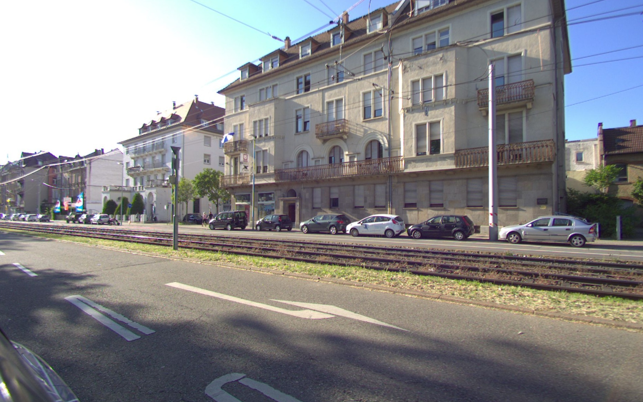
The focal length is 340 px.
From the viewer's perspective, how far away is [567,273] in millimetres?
8102

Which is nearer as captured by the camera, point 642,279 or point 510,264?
point 642,279

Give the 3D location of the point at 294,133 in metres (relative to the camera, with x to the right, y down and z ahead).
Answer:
(-2.59, -6.34, 33.30)

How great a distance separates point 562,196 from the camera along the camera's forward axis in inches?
975

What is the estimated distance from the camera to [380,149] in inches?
1110

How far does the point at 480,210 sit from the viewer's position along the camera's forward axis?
22984 millimetres

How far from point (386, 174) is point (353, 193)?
3.46 metres

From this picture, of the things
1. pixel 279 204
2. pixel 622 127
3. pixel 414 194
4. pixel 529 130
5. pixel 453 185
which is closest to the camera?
pixel 529 130

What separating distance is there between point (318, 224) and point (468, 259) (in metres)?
16.4

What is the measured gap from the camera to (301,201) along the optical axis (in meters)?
32.7

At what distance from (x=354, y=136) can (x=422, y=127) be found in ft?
19.9

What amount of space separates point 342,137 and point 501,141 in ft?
40.2

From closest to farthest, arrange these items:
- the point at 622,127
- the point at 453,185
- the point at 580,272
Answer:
the point at 580,272 → the point at 453,185 → the point at 622,127

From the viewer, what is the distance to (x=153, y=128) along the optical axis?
6632 centimetres

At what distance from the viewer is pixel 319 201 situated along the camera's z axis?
3153cm

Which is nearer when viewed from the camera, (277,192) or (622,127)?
(277,192)

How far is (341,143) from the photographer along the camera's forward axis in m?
30.0

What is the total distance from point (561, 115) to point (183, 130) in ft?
173

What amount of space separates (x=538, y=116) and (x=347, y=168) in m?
14.0

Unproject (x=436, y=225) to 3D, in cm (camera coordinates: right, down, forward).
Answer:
(680, 139, 2034)

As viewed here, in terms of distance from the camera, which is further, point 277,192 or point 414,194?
point 277,192

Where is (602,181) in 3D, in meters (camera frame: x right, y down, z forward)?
(29.05, -1.90, 36.00)

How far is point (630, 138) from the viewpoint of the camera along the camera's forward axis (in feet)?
123
